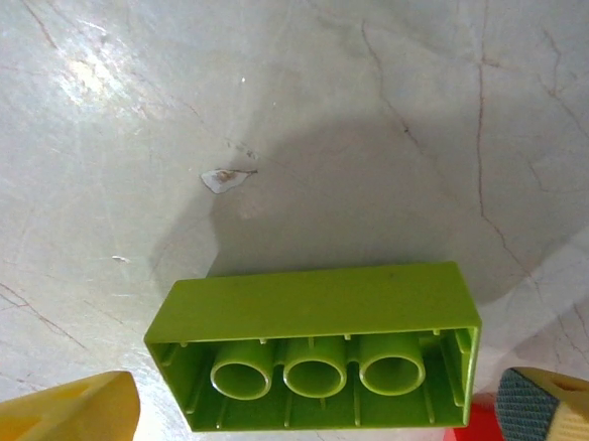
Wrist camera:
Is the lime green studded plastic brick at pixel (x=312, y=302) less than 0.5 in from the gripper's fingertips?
No
